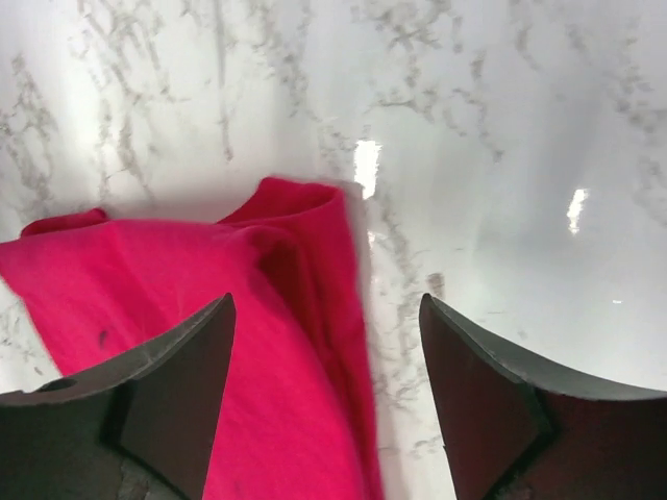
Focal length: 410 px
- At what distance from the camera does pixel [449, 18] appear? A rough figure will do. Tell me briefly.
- Maybe 6 in.
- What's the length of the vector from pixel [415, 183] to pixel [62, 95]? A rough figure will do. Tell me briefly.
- Estimated: 9 in.
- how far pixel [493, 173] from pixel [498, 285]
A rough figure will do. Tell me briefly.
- roughly 2 in
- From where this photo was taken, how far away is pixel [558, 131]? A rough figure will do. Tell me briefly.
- 6 in from the camera.
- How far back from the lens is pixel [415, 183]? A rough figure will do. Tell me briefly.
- Somewhere near 7 in.
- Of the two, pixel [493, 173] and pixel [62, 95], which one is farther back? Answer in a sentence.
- Pixel [62, 95] is further away.
